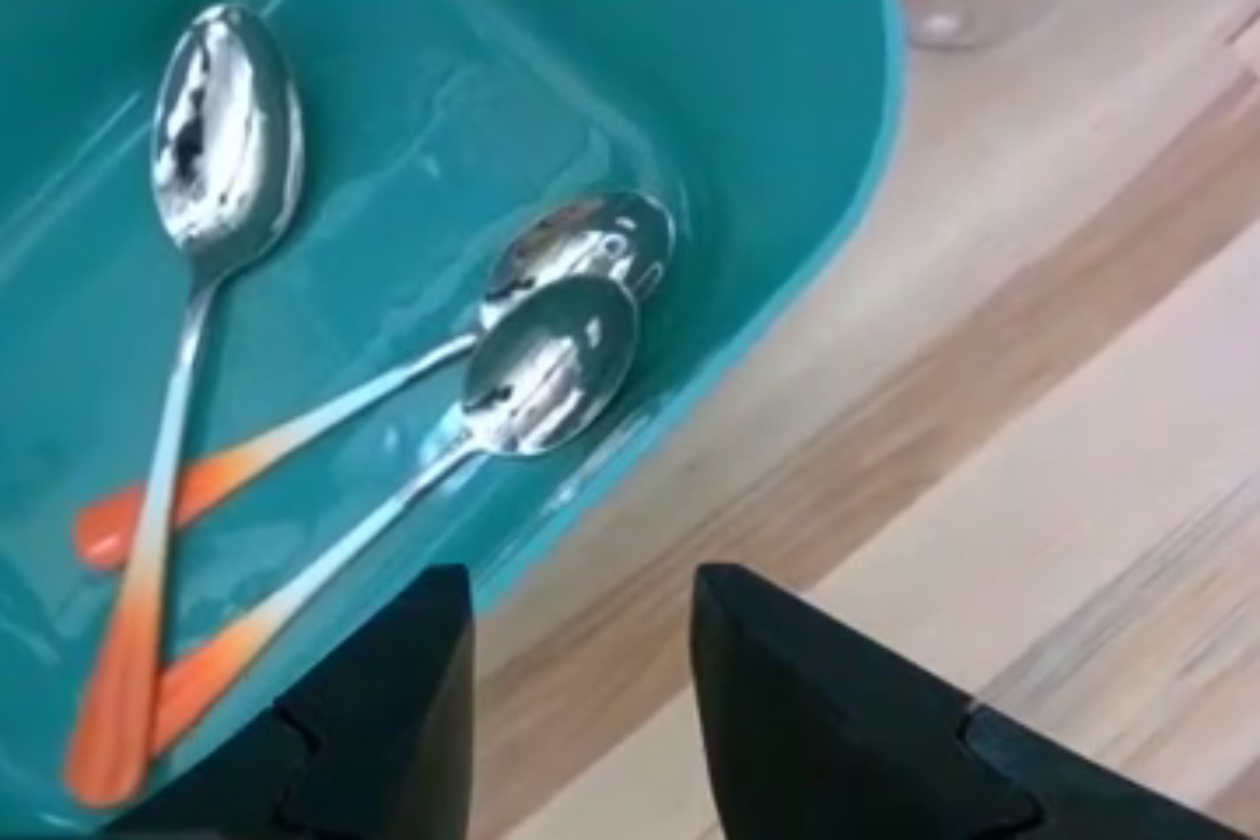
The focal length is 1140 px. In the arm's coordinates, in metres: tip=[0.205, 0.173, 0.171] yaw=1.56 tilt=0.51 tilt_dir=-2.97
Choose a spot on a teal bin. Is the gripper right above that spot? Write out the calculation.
Teal bin: at (820, 64)
Where the gripper would land: (596, 602)
Error right in the picture: about 0.042 m
Error up in the picture: about 0.092 m
Picture right, in the arm's axes = (cos(yaw), sin(yaw)) = (cos(1.56), sin(1.56)) = (0.011, 1.000)
Picture up, in the arm's axes = (-sin(yaw), cos(yaw)) = (-1.000, 0.011)
Move = error right * picture right + error up * picture up = 0.042 * (0.011, 1.000) + 0.092 * (-1.000, 0.011) = (-0.092, 0.043) m
Goal = tip + move = (0.205, 0.173) + (-0.092, 0.043) = (0.113, 0.216) m
Length of the move = sqrt((-0.092)^2 + 0.043^2) = 0.102 m
Lined up (within 0.02 m)? 0.102 >= 0.02, so no
